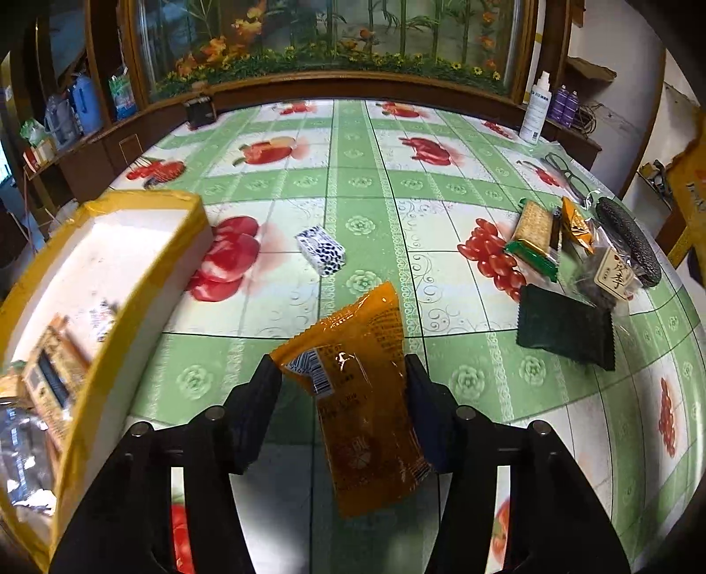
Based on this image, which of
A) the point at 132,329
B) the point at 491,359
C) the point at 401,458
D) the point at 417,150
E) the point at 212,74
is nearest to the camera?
the point at 401,458

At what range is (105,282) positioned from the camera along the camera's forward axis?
6.50 inches

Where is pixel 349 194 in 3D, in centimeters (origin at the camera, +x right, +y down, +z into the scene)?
(0.9, -8.6, 23.5)

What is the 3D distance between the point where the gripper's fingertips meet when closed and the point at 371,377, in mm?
31

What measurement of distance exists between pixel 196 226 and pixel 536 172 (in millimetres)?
445

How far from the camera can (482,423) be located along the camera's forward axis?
67 millimetres

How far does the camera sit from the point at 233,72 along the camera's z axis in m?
0.82

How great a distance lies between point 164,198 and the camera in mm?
169

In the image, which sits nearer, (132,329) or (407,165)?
(132,329)

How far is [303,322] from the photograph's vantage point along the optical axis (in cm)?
15.6

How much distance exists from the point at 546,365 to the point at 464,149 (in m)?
0.32

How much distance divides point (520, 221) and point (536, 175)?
208 mm

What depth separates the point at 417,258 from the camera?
7.37 inches

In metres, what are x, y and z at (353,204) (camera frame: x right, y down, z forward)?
(0.012, -0.073, 0.225)

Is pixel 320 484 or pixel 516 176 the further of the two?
pixel 516 176

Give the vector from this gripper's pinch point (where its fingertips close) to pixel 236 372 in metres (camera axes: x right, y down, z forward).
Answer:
(-0.056, 0.010, 0.006)

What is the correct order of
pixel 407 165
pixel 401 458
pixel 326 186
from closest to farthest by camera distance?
pixel 401 458 < pixel 326 186 < pixel 407 165

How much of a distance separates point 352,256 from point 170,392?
14.7 cm

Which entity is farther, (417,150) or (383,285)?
(417,150)

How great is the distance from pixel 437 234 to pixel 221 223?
17.9 centimetres

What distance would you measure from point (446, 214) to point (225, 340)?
20.0cm

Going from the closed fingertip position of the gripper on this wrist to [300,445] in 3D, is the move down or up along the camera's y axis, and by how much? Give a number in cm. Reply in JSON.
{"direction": "down", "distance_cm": 4.0}

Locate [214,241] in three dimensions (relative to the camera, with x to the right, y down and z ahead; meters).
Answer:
(-0.099, -0.038, 0.199)

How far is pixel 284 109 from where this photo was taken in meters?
0.42

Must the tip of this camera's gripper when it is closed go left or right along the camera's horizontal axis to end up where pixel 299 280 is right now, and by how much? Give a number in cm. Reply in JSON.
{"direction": "left", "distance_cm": 2.6}

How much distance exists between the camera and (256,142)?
0.32 m

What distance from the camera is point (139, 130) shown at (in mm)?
870
